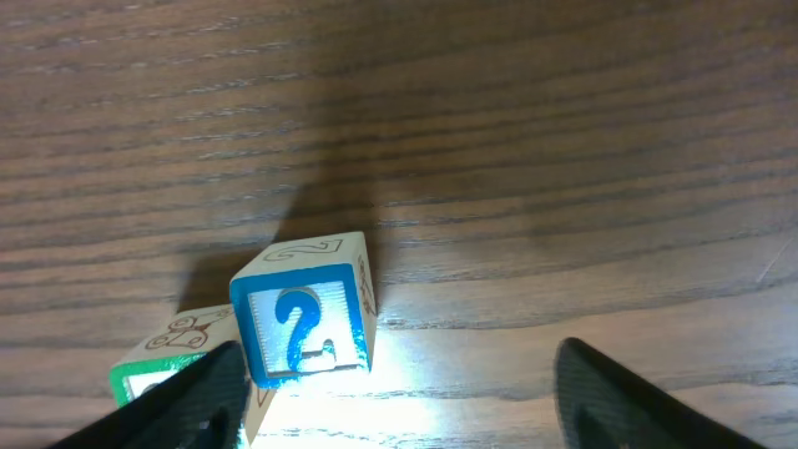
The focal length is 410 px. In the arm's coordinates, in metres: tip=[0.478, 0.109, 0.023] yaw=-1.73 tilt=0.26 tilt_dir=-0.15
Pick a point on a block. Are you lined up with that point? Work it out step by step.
Block: pixel (301, 291)
Spot straight below the gripper: (395, 317)
Gap right in the image: about -0.021 m
Gap up in the image: about 0.019 m
Image right, in the arm's axes = (cos(yaw), sin(yaw)) = (cos(-1.73), sin(-1.73)) = (-0.159, -0.987)
Image up, in the arm's axes = (-sin(yaw), cos(yaw)) = (0.987, -0.159)
Move = gap right * image right + gap up * image up = -0.021 * (-0.159, -0.987) + 0.019 * (0.987, -0.159) = (0.022, 0.018) m
Target = tip + move = (0.478, 0.109) + (0.022, 0.018) = (0.500, 0.127) m
Distance to move = sqrt(0.022^2 + 0.018^2) = 0.028 m
Lined up (within 0.02 m)? 0.028 >= 0.02, so no
